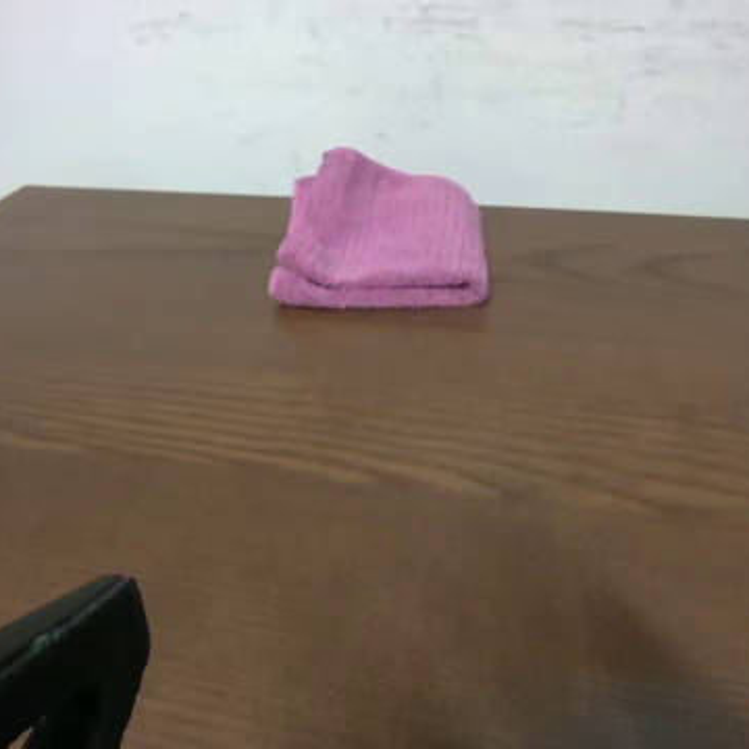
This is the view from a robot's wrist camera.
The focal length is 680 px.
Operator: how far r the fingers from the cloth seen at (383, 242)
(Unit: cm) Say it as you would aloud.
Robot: Forty-one centimetres.
